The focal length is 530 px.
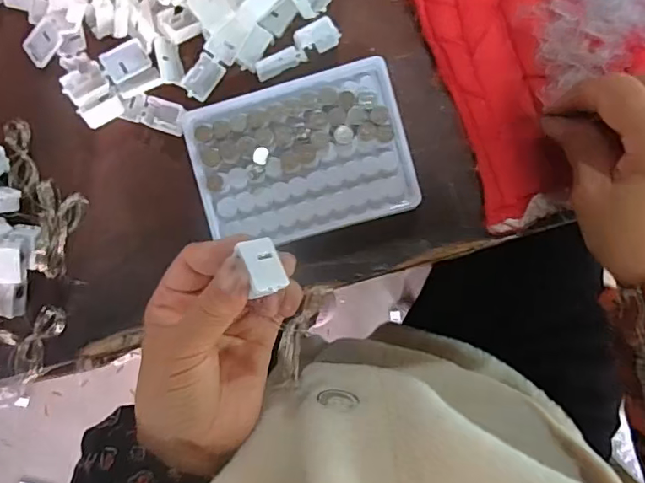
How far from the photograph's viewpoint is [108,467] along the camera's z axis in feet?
0.845

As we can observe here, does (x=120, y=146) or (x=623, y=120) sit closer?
(x=623, y=120)

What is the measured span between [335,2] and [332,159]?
0.346ft

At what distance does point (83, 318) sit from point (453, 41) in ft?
0.988

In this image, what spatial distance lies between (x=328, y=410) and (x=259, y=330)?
0.059 metres

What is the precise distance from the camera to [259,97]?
330mm

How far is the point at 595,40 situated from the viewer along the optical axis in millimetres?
343

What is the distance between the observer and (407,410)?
0.928ft

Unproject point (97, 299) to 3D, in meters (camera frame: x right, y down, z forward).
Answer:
(-0.152, 0.039, 0.346)

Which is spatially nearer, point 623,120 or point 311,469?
point 311,469

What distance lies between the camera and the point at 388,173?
0.334 m

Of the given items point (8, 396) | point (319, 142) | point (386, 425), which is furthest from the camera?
point (8, 396)

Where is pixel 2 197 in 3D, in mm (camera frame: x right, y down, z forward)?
(-203, -28, 323)

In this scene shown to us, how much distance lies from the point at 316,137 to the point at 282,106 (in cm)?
2.9

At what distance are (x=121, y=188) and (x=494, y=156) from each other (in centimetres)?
24.1

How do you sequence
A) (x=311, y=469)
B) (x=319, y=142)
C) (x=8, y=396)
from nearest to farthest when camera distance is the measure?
1. (x=311, y=469)
2. (x=319, y=142)
3. (x=8, y=396)

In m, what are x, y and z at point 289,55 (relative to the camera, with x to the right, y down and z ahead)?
(-0.022, -0.118, 0.342)

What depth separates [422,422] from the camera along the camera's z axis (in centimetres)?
27.2

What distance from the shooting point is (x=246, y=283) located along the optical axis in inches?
9.61

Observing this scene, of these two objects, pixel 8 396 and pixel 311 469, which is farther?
pixel 8 396

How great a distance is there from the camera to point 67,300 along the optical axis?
34.3 centimetres

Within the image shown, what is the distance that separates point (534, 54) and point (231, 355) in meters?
0.261

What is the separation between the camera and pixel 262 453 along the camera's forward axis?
0.271m
